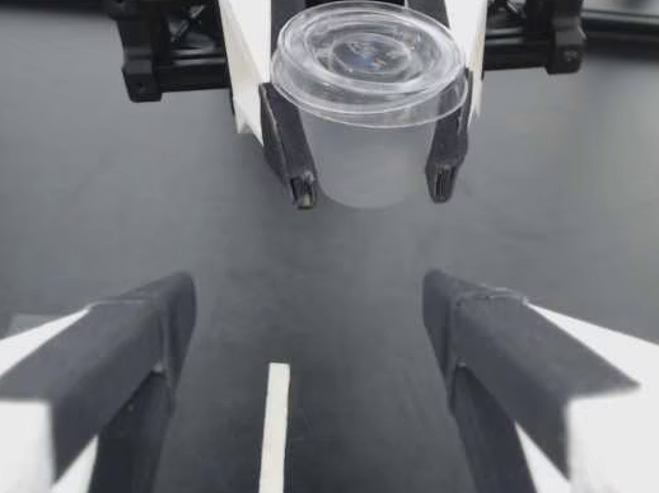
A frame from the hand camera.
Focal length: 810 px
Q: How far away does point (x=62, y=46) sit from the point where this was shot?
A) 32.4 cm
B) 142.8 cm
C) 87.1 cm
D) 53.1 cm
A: D
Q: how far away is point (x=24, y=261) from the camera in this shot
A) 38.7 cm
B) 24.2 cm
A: A
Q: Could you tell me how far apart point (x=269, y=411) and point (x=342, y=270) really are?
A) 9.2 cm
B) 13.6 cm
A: A
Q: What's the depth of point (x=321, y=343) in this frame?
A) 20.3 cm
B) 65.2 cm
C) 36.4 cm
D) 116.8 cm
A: C
